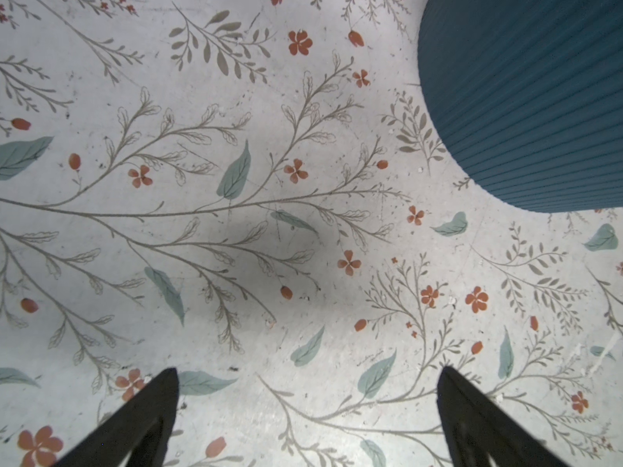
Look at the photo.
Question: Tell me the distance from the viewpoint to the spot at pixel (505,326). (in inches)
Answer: 7.2 in

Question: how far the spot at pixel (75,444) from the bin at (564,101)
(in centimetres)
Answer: 27.3 cm

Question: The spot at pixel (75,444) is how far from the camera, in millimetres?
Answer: 128 mm

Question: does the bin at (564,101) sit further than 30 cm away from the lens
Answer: No

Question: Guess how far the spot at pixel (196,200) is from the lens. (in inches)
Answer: 5.9 in

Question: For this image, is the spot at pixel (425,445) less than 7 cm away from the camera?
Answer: No

